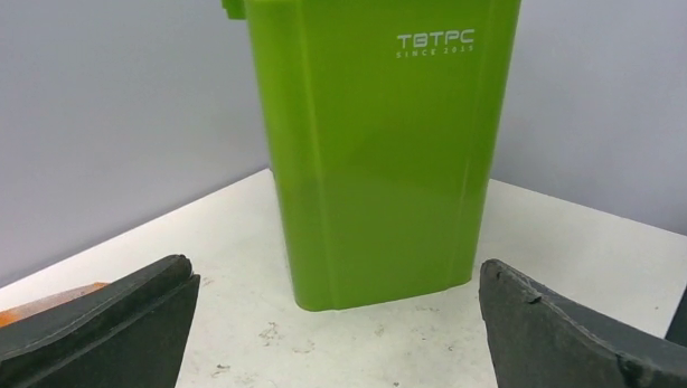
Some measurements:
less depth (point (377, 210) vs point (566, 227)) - point (377, 210)
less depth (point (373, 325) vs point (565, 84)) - point (373, 325)
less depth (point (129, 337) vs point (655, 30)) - point (129, 337)
